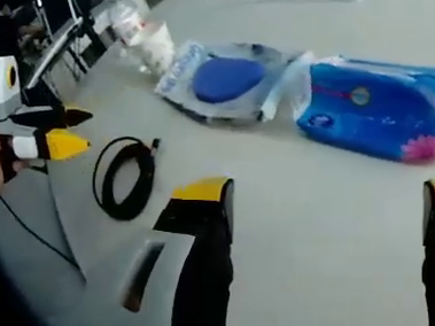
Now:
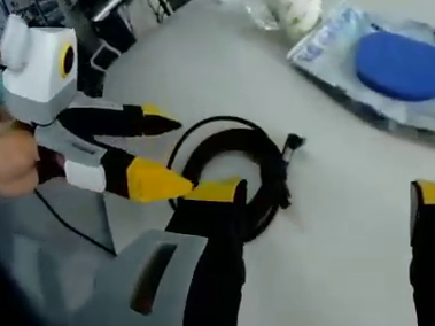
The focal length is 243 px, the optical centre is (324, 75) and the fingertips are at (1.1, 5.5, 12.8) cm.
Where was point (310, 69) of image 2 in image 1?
[167, 95]
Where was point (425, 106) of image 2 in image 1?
[231, 102]
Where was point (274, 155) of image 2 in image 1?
[147, 155]
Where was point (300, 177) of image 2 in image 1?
[161, 165]
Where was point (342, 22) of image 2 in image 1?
[189, 57]
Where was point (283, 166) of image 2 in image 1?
[151, 160]
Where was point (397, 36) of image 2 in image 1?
[223, 58]
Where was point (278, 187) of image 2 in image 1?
[147, 171]
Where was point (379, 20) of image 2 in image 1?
[213, 49]
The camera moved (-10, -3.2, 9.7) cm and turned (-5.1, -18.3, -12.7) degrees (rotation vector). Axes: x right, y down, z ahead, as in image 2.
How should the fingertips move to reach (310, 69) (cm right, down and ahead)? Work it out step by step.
In image 1: (167, 95)
Lens distortion: too large to triangulate
Depth: about 23.9 cm
Right of the camera = (x - centre x) * depth / focal length = (310 - 324) * 23.9 / 243 = -1.4 cm
Down from the camera = (y - centre y) * depth / focal length = (69 - 75) * 23.9 / 243 = -0.6 cm
From the fingertips = (right, down, depth) - fingertips = (-1.4, -0.6, 23.9) - (1.1, 5.5, 12.8) = (-2.5, -6.1, 11.1) cm
Is that point where the fingertips would close? no
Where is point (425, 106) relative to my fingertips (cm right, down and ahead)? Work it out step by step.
In image 1: (231, 102)
Lens distortion: too large to triangulate
Depth: about 18.0 cm
Right of the camera: about 7.9 cm
Down from the camera: about 2.4 cm
From the fingertips = (right, down, depth) - fingertips = (7.9, 2.4, 18.0) - (1.1, 5.5, 12.8) = (6.8, -3.1, 5.2) cm
Is that point where the fingertips would close? no
